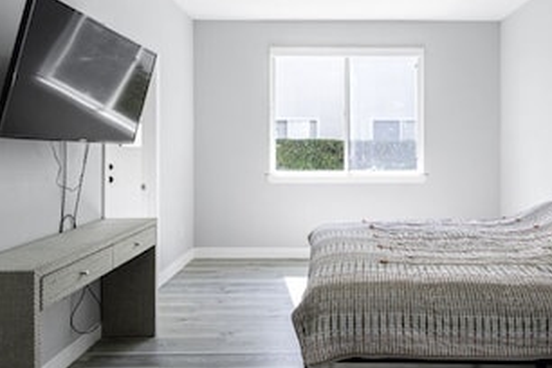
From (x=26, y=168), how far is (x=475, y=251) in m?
2.27

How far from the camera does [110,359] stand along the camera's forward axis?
3.39 metres

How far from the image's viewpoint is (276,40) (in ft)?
19.6

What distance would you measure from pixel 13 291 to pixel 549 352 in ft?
6.70

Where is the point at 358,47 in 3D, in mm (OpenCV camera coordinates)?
(877, -1449, 5933)

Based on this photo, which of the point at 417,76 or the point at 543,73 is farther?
the point at 417,76

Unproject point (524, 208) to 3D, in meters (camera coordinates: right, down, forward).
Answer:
(2.31, 0.22, 5.15)

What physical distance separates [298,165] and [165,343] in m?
2.92

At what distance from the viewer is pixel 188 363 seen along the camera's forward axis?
329 cm

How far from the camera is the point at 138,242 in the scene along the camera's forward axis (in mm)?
3423

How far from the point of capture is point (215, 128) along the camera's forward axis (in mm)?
6103

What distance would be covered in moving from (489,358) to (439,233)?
130cm

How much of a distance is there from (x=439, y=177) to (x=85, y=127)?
405 cm

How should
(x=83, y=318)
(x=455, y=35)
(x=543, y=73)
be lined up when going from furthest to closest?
(x=455, y=35)
(x=543, y=73)
(x=83, y=318)

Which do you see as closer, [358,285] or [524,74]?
[358,285]

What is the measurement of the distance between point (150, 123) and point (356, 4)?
85.1 inches

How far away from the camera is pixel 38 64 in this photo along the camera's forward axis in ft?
8.04

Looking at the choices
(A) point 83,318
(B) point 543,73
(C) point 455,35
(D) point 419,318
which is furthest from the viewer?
(C) point 455,35

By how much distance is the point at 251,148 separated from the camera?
609 centimetres

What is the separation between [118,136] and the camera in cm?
327

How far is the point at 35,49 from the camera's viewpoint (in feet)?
7.89

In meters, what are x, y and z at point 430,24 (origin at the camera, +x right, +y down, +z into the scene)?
(1.64, -1.70, 5.85)

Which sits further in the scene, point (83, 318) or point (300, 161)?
point (300, 161)
